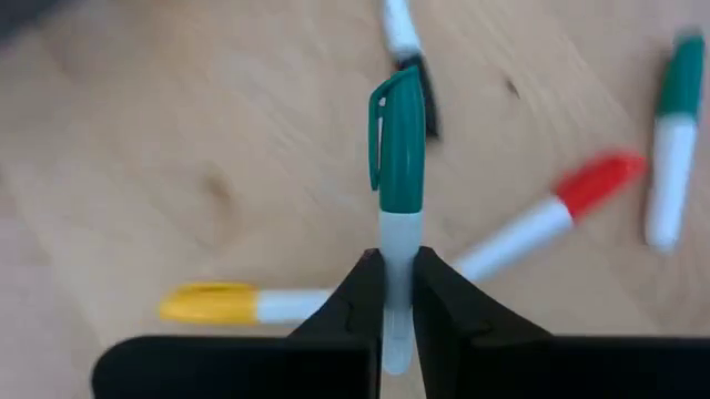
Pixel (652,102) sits 15.7 centimeters from the camera.
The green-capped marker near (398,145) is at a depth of 9.2 centimeters.
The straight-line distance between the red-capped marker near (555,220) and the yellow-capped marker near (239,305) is 13.0 centimeters.
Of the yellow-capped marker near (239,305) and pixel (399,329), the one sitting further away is the yellow-capped marker near (239,305).
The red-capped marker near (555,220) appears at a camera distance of 14.4 centimeters.
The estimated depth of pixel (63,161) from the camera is 15.9 centimeters.
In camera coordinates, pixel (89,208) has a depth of 15.5 centimeters.
